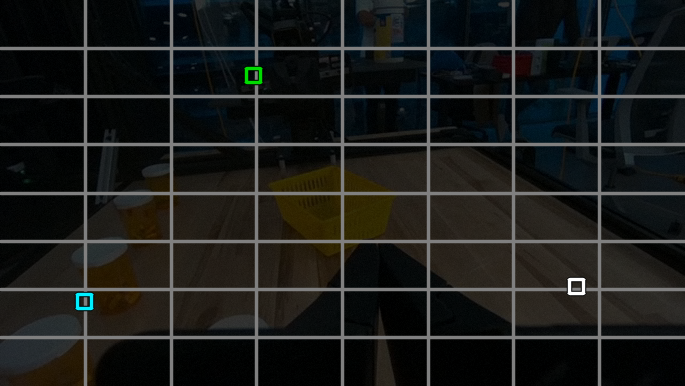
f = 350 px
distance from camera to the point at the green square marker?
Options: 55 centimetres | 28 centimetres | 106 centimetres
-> 55 centimetres
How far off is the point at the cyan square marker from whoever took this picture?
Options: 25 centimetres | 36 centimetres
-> 36 centimetres
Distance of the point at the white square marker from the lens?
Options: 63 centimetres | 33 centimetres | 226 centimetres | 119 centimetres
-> 33 centimetres
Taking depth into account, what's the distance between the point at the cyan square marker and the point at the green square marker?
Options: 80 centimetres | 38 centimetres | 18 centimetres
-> 38 centimetres
